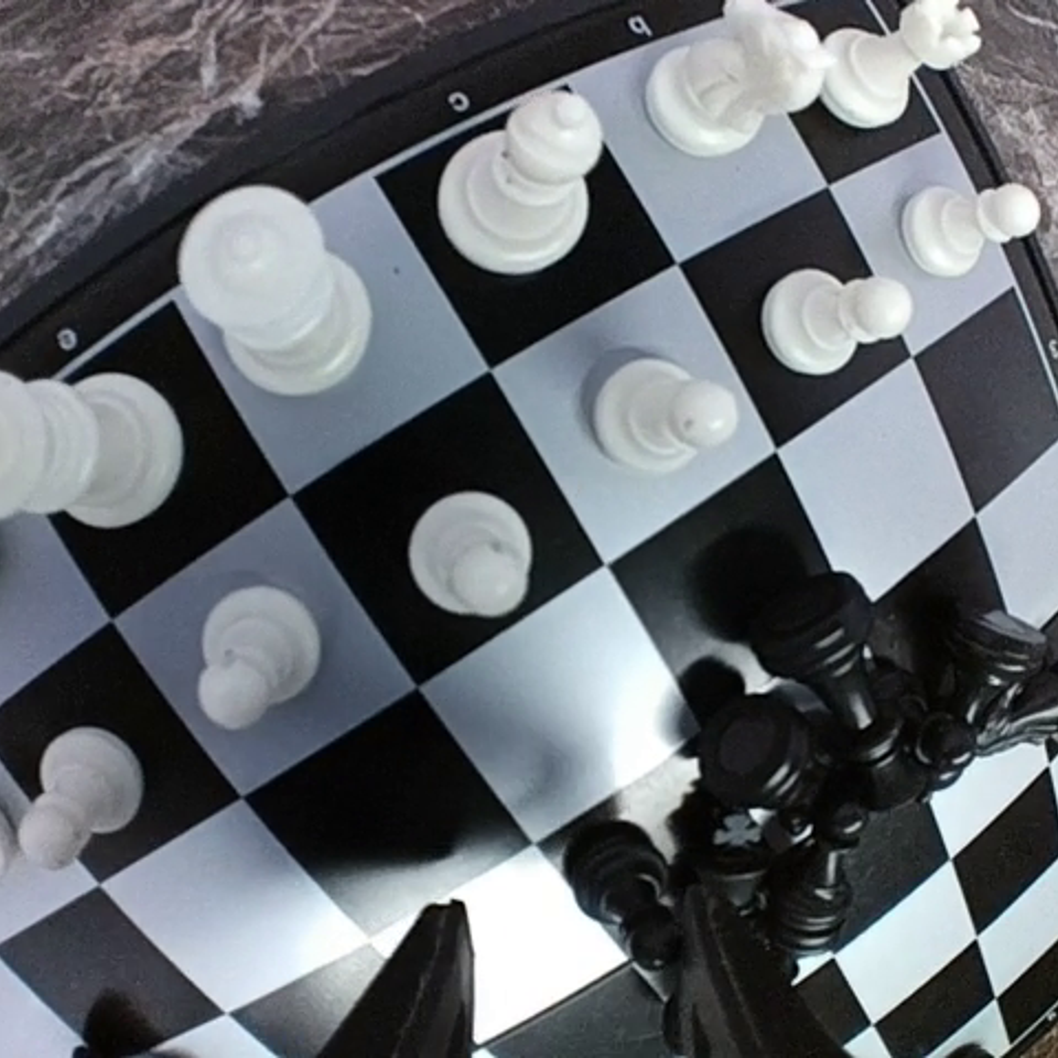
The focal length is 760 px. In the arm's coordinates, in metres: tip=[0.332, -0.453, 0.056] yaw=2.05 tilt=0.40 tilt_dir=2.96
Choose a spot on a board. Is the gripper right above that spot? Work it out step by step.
Board: pixel (448, 750)
Spot straight below the gripper: (544, 864)
Gap right in the image ≈ -0.014 m
Gap up in the image ≈ 0.022 m
Image right, in the arm's axes = (cos(yaw), sin(yaw)) = (cos(2.05), sin(2.05)) = (-0.461, 0.887)
Image up, in the arm's axes = (-sin(yaw), cos(yaw)) = (-0.887, -0.461)
Move = gap right · image right + gap up · image up = -0.014 · (-0.461, 0.887) + 0.022 · (-0.887, -0.461) = (-0.013, -0.023) m
New position = tip + move = (0.332, -0.453) + (-0.013, -0.023) = (0.319, -0.476) m
Length of the move = √((-0.013)² + (-0.023)²) = 0.026 m
Lined up (within 0.02 m)? 0.026 ≥ 0.02, so no
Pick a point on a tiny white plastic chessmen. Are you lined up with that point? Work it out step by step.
Tiny white plastic chessmen: pixel (261, 640)
Spot straight below the gripper: (544, 864)
Gap right in the image ≈ -0.037 m
Gap up in the image ≈ 0.043 m
Image right, in the arm's axes = (cos(yaw), sin(yaw)) = (cos(2.05), sin(2.05)) = (-0.461, 0.887)
Image up, in the arm's axes = (-sin(yaw), cos(yaw)) = (-0.887, -0.461)
Move = gap right · image right + gap up · image up = -0.037 · (-0.461, 0.887) + 0.043 · (-0.887, -0.461) = (-0.021, -0.053) m
New position = tip + move = (0.332, -0.453) + (-0.021, -0.053) = (0.311, -0.506) m
Length of the move = √((-0.021)² + (-0.053)²) = 0.057 m
Lined up (within 0.02 m)? 0.057 ≥ 0.02, so no
